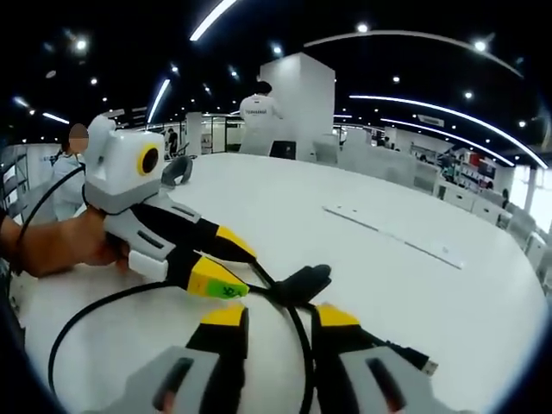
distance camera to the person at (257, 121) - 1.451m
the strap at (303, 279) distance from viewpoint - 0.167m
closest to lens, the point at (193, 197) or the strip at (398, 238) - the strip at (398, 238)
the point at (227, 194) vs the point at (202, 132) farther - the point at (202, 132)
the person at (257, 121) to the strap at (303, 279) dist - 1.603m
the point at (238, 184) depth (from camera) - 0.492m
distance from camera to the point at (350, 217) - 0.303m
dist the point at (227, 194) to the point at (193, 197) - 0.081m
